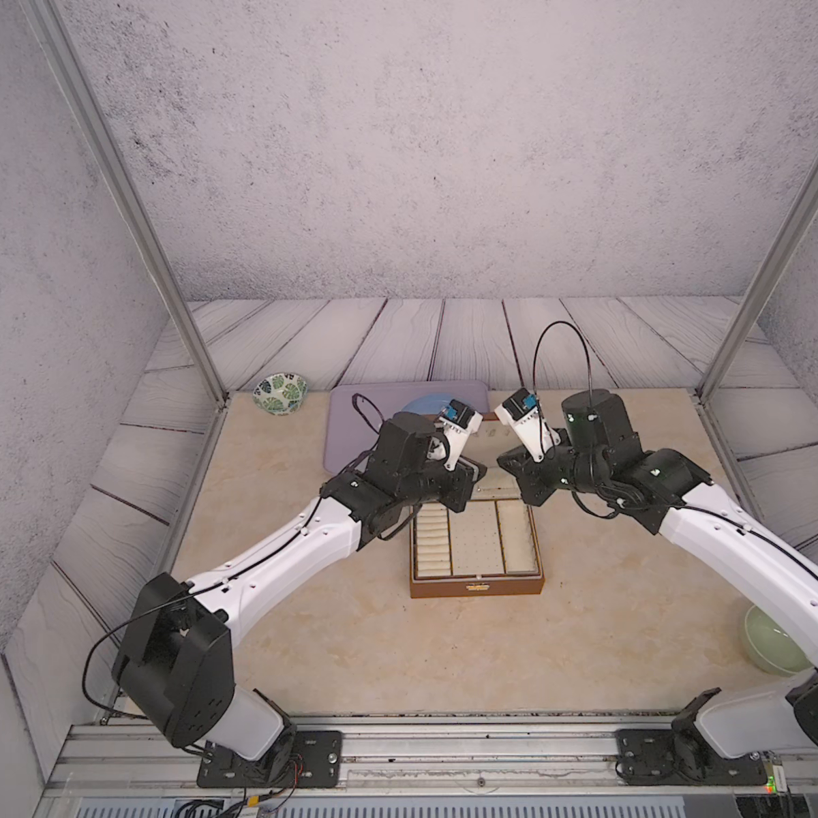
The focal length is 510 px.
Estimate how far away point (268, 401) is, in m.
1.201
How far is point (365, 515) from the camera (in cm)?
56.9
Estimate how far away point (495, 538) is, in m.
0.917
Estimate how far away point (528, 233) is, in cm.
97.4
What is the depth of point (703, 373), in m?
1.236
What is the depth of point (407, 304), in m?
1.085
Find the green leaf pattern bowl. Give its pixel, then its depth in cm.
(279, 392), 121.8 cm
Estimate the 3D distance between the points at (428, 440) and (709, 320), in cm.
81.7
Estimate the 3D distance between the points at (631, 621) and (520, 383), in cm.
59.1
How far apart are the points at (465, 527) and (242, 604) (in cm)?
52.9
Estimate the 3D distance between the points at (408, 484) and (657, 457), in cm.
29.8
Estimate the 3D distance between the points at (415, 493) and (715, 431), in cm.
88.3
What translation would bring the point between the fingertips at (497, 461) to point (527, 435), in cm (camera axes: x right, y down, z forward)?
2.7, -3.9, -9.6
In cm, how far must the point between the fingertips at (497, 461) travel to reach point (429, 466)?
14.0
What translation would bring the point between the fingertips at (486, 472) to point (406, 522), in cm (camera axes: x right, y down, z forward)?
-11.9, 6.5, -7.3
